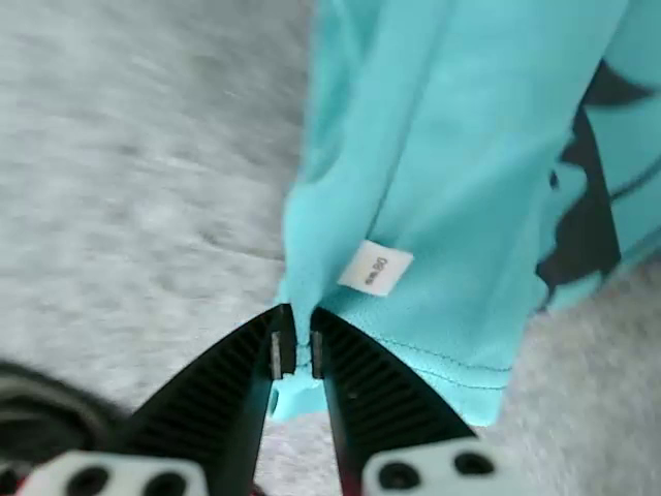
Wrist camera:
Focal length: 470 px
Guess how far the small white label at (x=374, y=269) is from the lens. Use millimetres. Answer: 153 mm
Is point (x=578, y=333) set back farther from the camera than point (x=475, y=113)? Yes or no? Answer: Yes
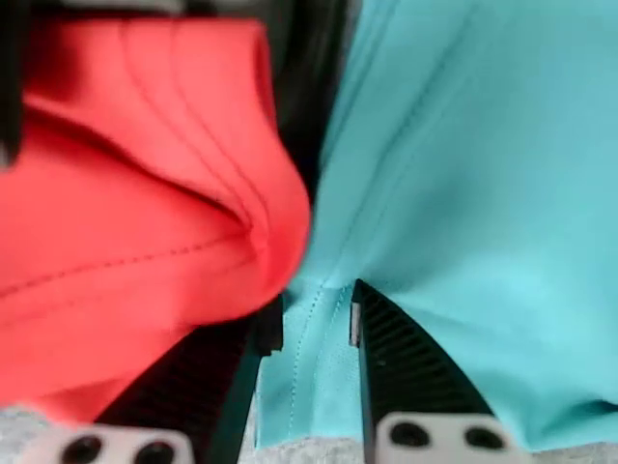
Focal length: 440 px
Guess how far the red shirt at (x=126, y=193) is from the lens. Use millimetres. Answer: 77 mm
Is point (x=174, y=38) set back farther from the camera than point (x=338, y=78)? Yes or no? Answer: No
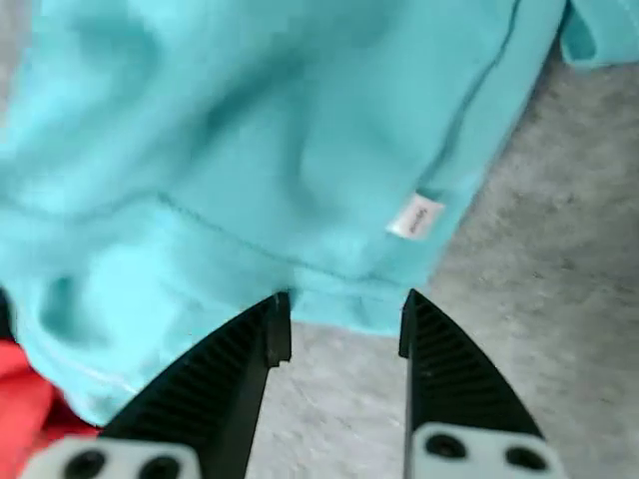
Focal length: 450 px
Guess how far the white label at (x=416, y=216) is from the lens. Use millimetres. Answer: 138 mm
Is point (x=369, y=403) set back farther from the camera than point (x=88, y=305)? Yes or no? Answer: Yes
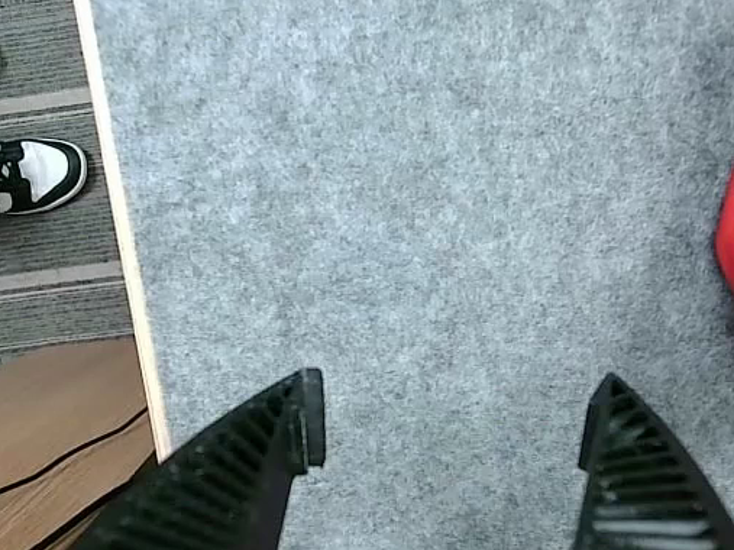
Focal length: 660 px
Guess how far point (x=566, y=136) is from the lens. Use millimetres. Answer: 189 mm
